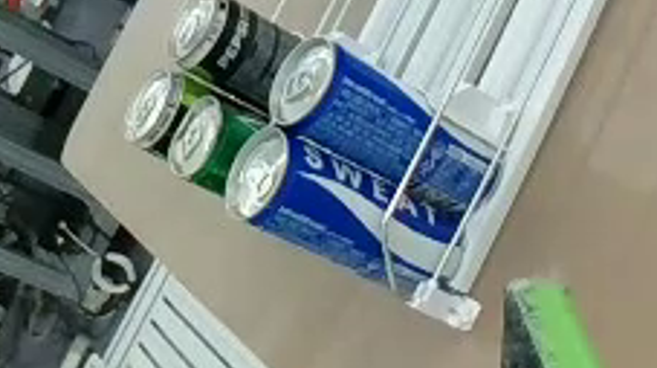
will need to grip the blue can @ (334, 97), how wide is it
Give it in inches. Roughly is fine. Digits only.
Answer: 2
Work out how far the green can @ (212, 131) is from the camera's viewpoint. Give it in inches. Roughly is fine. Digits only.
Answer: 24
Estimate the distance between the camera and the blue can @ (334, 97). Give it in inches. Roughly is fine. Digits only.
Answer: 21
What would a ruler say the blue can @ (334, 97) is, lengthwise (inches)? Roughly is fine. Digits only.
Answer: 5
